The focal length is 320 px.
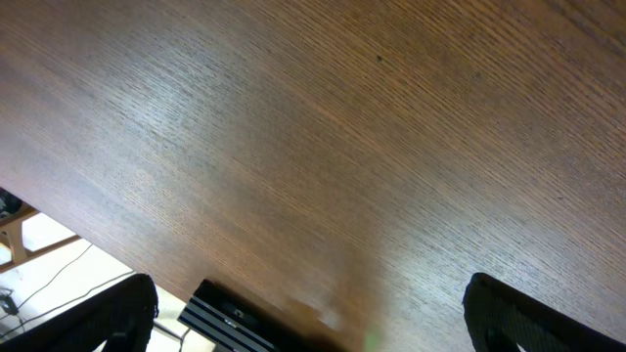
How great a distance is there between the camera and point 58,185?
306mm

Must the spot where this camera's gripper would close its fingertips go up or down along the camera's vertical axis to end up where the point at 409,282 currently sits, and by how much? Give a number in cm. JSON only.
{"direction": "down", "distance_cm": 4.8}

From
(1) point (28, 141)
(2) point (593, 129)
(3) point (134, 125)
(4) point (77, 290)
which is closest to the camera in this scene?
(2) point (593, 129)

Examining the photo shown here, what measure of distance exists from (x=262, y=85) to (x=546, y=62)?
153mm

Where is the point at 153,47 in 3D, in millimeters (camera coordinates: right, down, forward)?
(-106, -85, 206)

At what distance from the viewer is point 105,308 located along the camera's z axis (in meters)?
0.073

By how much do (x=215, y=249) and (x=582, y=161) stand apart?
275mm

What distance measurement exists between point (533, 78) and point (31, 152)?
397 millimetres

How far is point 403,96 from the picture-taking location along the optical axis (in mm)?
180

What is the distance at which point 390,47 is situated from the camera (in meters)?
0.169

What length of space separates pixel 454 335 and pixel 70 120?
36.4 cm

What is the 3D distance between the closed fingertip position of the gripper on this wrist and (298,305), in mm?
220

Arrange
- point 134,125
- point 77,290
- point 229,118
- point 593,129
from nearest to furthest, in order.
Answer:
point 593,129 < point 229,118 < point 134,125 < point 77,290

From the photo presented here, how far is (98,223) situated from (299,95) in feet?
0.858

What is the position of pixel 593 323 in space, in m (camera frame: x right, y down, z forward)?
(0.195, 0.102, 0.220)

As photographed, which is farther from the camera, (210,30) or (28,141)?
(28,141)

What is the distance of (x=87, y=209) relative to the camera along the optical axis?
31.2cm

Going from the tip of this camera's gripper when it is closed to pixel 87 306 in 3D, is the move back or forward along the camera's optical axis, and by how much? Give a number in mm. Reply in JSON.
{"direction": "back", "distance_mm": 24}

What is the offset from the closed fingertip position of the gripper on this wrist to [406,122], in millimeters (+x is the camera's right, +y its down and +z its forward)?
(55, -66, 91)

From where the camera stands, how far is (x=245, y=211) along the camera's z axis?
256mm

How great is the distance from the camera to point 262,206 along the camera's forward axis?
249 mm

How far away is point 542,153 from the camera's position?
6.87 inches

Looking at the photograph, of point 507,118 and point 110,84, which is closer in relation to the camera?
point 507,118

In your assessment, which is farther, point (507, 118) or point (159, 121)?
point (159, 121)

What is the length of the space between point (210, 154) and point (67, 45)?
0.413 feet

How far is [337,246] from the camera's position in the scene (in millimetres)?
248

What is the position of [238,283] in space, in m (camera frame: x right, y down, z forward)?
(-0.074, 0.102, 0.304)
